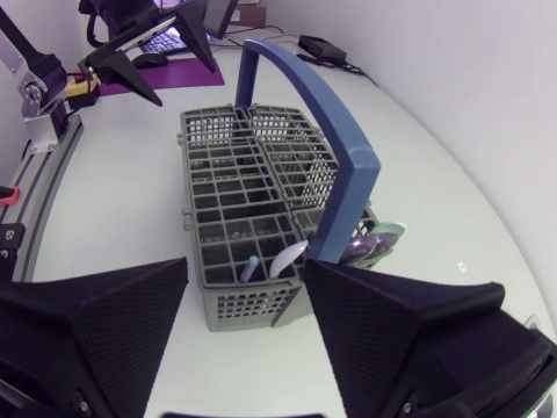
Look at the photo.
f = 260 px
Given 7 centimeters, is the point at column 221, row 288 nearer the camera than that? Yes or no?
No
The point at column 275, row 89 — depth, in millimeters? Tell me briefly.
In this image, the depth of the point at column 275, row 89 is roughly 639 millimeters.
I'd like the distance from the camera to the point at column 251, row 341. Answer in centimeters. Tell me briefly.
The point at column 251, row 341 has a depth from the camera of 24.0 centimeters.
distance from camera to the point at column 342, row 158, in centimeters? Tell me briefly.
Along the camera's viewing axis, the point at column 342, row 158 is 11.3 centimeters out.
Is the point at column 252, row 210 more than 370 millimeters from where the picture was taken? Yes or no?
No
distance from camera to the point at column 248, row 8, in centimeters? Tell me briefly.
Along the camera's viewing axis, the point at column 248, row 8 is 169.5 centimeters out.
